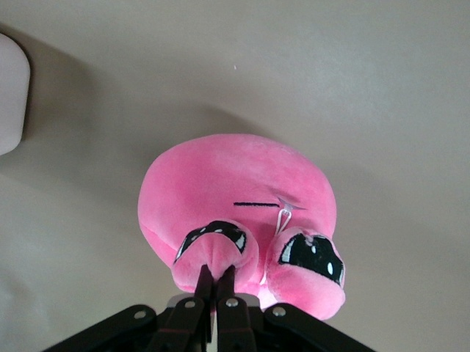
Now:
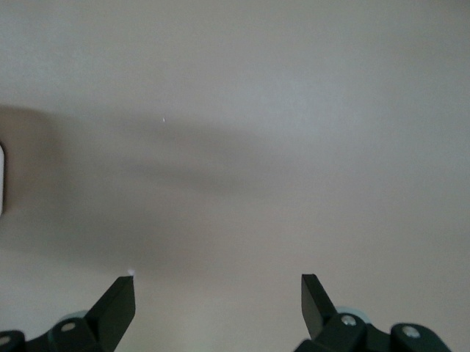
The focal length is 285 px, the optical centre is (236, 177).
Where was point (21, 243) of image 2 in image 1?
[40, 178]
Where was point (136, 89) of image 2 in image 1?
[208, 17]
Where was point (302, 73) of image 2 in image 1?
[435, 38]
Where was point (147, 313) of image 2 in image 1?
[167, 281]
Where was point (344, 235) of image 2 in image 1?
[414, 249]
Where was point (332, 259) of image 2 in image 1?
[390, 272]
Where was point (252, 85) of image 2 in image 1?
[362, 42]
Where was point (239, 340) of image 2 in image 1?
hidden
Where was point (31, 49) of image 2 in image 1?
out of view
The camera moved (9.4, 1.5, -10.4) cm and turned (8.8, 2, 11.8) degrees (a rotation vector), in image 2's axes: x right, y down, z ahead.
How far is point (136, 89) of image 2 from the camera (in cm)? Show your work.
Same point in image 1: (208, 17)
Lens distortion: small
Without the rotation = (208, 17) rotated by (-8.8, -2, -11.8) degrees = (174, 79)
Parallax in x = 174 - 136 = 38 px
Pixels from centre = 174 - 236 = -62 px
Depth = (focal length * move right - pixels from centre * move ahead) / parallax = (285 * 9.4 - (-62) * (-10.4)) / 38 = (2679 - 644.8) / 38 = 2034.2 / 38 = 53.5 cm
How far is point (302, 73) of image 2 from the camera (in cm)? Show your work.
Same point in image 1: (435, 38)
Lens distortion: small
Without the rotation = (435, 38) rotated by (-8.8, -2, -11.8) degrees = (383, 58)
Parallax in x = 383 - 302 = 81 px
Pixels from centre = 383 - 236 = 147 px
Depth = (focal length * move right - pixels from centre * move ahead) / parallax = (285 * 9.4 - 147 * (-10.4)) / 81 = (2679 - (-1528.8)) / 81 = 4207.8 / 81 = 51.9 cm
